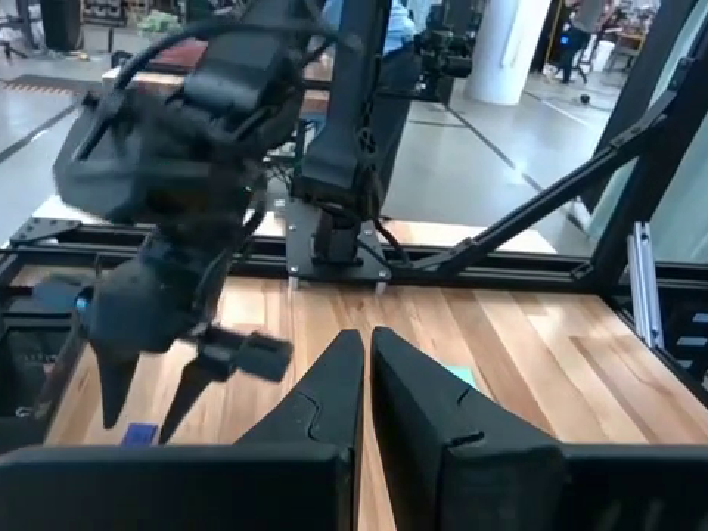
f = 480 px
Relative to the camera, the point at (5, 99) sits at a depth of 3.469 meters.
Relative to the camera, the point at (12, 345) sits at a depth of 0.388 meters.
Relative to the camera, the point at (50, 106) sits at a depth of 3.461 meters.
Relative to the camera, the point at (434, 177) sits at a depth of 3.116 meters.
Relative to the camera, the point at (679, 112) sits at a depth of 0.526 meters.
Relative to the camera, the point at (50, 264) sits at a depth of 0.520 meters.
